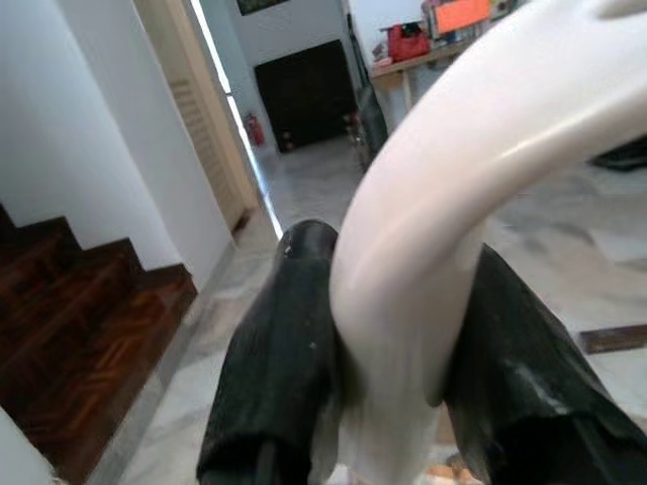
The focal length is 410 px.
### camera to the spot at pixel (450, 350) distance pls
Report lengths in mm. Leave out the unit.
64

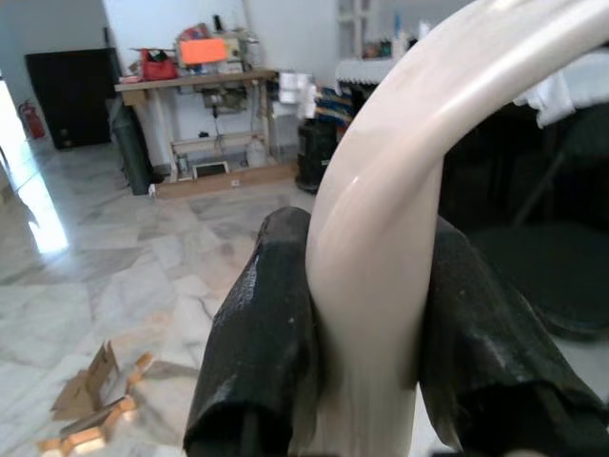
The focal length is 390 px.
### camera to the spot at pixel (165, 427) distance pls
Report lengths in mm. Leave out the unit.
960

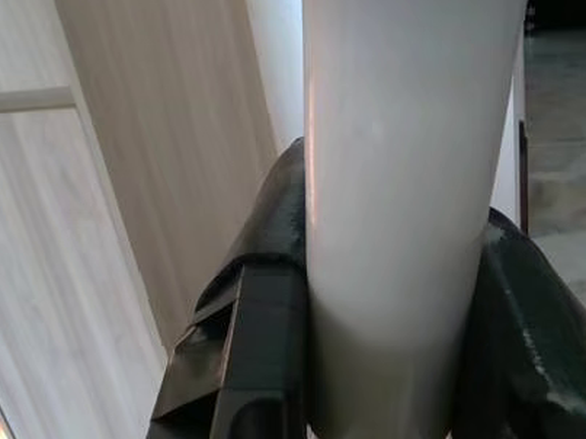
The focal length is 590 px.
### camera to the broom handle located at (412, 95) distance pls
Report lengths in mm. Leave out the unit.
56

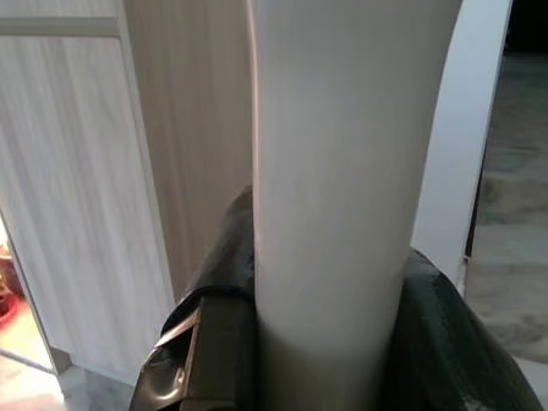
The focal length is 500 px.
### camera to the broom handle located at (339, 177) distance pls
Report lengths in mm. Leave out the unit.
59

